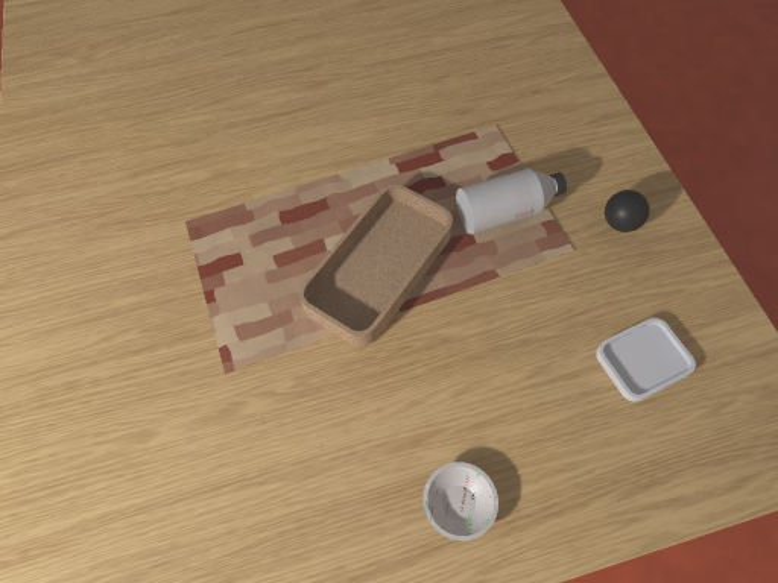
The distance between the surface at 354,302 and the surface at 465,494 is 10.6 in.
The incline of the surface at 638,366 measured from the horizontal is 0°.
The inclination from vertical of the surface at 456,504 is 90°.
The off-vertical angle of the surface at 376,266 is 90°.
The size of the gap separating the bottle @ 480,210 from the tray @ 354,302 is 0.8 in.
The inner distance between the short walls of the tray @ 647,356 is 3.5 in.
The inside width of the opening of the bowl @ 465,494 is 2.8 in.
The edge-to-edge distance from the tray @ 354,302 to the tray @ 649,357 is 9.3 in.
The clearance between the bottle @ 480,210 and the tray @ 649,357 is 7.5 in.
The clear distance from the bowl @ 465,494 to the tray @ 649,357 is 7.7 in.
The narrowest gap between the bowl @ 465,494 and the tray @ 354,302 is 6.9 in.
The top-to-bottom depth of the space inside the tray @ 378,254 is 1.2 in.
